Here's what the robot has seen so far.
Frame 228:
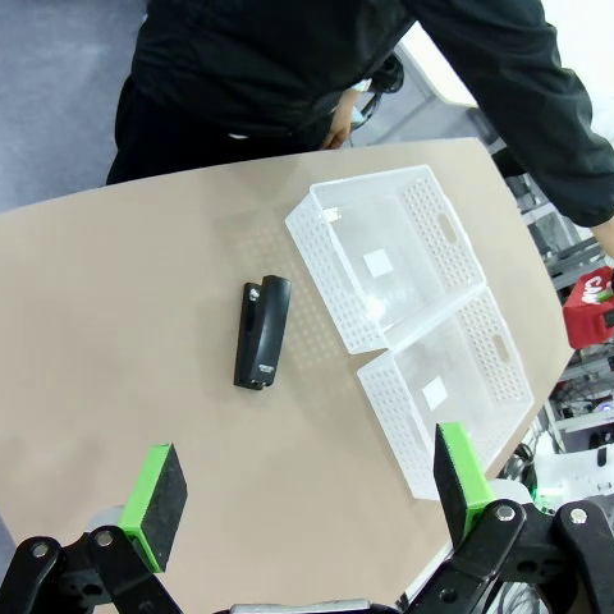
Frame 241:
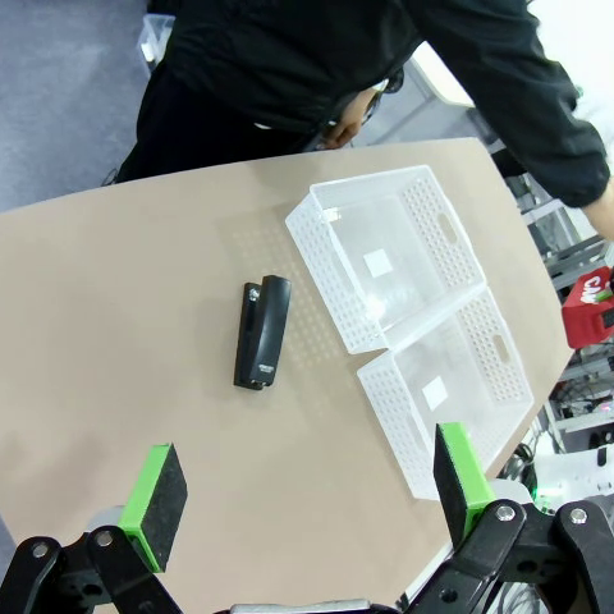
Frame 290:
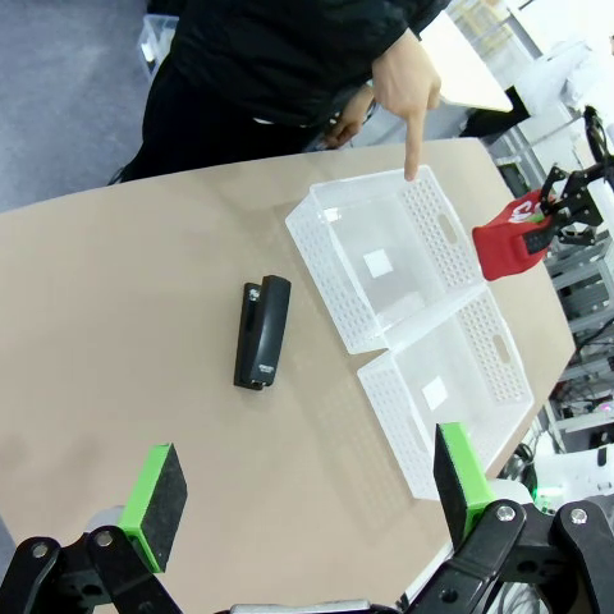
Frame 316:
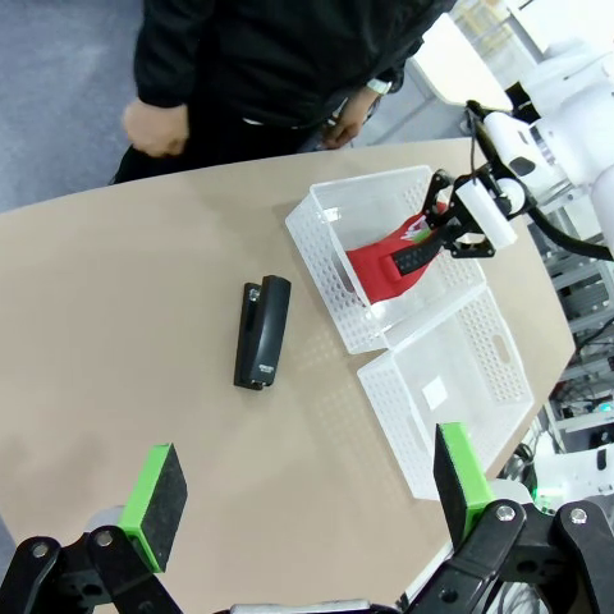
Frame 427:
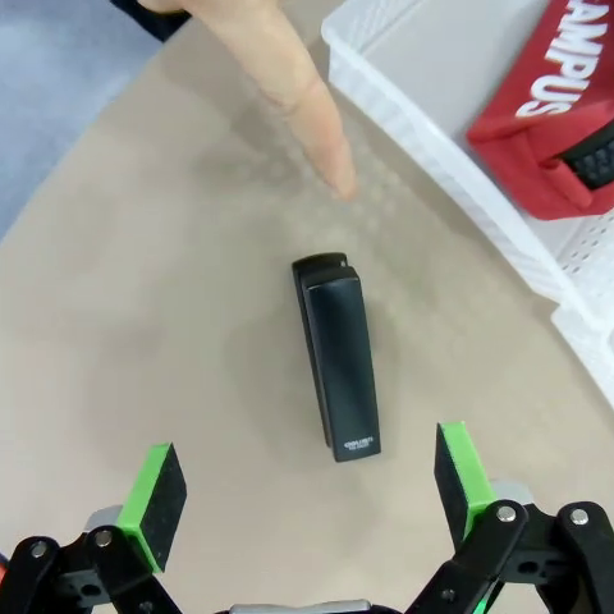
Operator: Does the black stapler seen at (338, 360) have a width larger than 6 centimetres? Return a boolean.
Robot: False
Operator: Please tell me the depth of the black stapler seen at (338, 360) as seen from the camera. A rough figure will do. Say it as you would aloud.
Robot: Twenty-three centimetres
